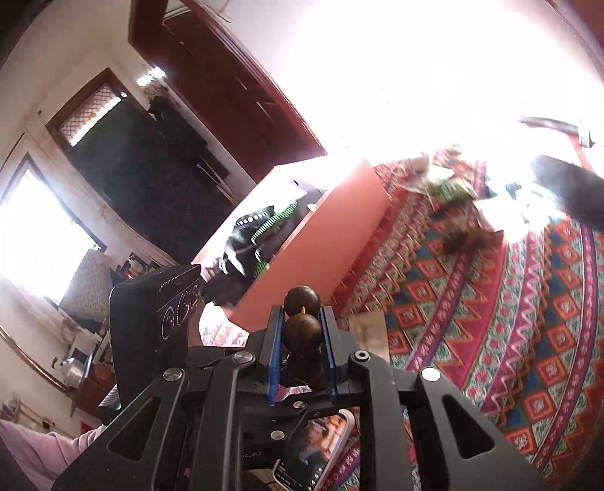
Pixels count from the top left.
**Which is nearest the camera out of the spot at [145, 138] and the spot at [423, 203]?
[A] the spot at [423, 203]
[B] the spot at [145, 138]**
[A]

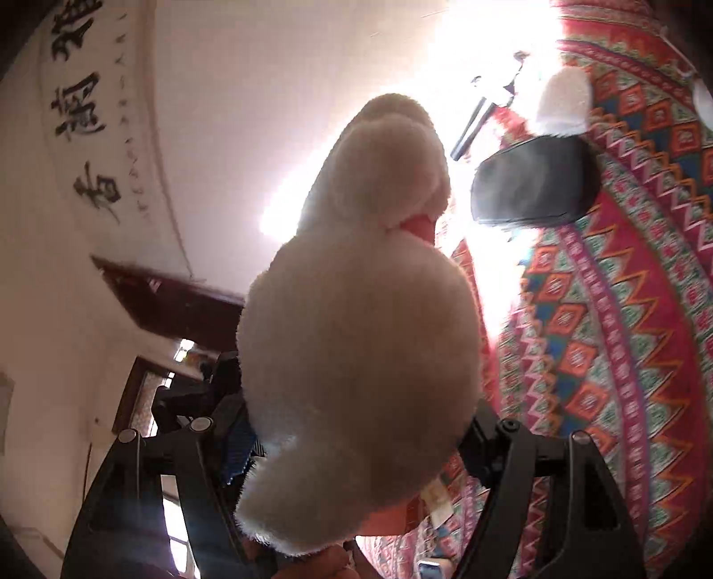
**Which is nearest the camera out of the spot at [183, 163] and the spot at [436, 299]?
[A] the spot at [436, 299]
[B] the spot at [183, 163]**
[A]

